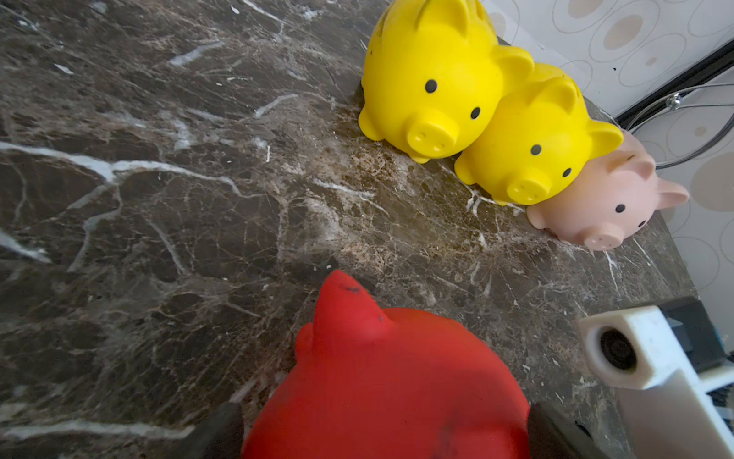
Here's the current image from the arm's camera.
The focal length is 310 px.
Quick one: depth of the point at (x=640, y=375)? The depth is 0.128 m.
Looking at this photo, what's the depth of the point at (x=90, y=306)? About 0.136 m from the camera.
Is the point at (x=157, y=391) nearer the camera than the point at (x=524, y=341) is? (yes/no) Yes
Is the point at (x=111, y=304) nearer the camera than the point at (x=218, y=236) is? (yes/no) Yes
